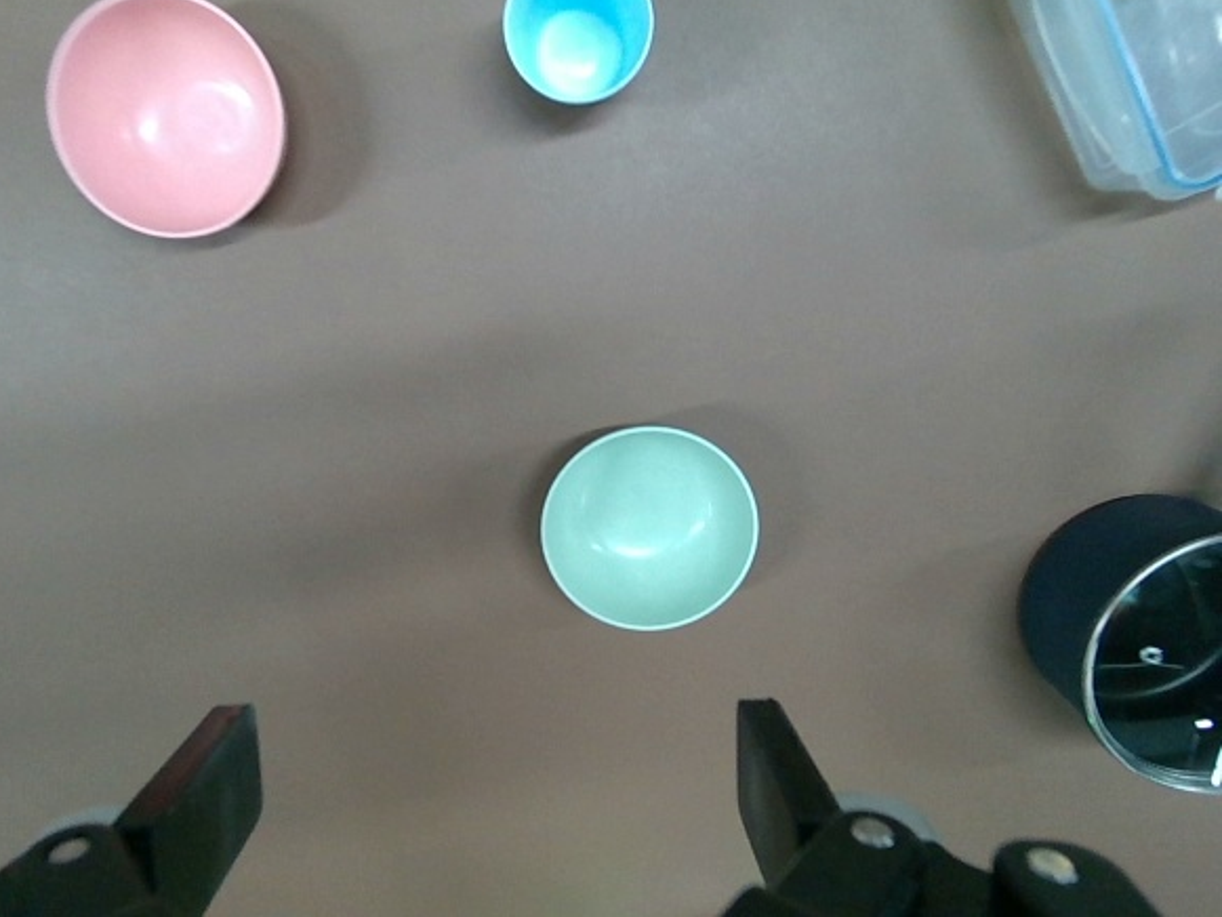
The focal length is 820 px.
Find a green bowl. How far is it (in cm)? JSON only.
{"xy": [648, 526], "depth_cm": 55.7}
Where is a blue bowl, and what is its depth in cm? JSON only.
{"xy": [579, 3], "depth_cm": 47.4}
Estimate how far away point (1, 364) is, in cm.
54.9
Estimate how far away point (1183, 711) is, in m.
0.53
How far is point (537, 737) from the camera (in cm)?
60.4
